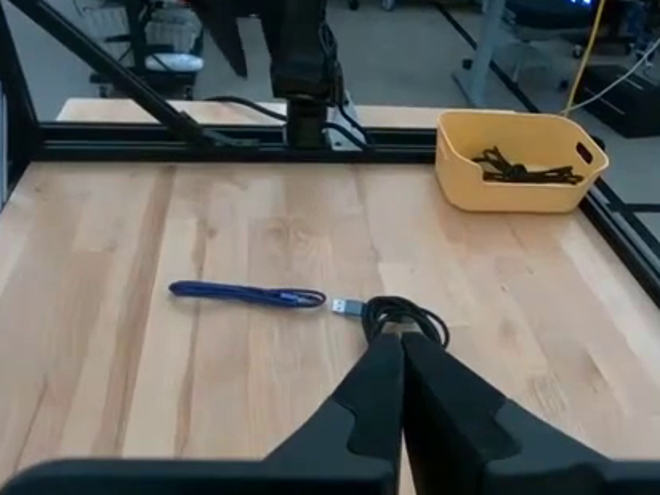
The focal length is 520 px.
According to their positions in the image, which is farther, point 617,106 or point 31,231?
point 617,106

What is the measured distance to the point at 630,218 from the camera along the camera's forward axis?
2.143 m

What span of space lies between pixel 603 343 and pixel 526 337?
0.254ft

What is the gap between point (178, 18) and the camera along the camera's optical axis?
8.910 feet

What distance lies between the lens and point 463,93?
2997 mm

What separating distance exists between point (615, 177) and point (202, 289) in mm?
2418

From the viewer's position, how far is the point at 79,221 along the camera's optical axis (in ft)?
1.921

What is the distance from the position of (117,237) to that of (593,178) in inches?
22.31

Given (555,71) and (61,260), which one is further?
(555,71)

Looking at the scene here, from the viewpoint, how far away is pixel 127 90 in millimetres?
624

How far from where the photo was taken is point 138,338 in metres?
0.465

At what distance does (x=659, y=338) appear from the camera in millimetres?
508

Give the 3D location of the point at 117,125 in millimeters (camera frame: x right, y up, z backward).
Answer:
(-286, 164, -709)

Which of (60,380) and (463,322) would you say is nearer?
(60,380)

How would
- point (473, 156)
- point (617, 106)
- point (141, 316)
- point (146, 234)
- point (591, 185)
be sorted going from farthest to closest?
point (617, 106) > point (473, 156) > point (591, 185) > point (146, 234) > point (141, 316)

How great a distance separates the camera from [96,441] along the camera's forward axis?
0.388 m

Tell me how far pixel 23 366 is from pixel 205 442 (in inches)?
6.88

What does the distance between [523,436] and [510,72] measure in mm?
3588

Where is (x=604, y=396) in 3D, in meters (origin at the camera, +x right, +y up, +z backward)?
(0.246, -0.133, -0.449)

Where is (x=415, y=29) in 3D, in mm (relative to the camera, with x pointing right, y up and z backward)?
(632, 1601, -3824)

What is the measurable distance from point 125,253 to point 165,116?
0.659 feet

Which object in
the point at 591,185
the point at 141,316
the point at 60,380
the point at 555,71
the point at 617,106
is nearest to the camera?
the point at 60,380

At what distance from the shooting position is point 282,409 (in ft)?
1.378
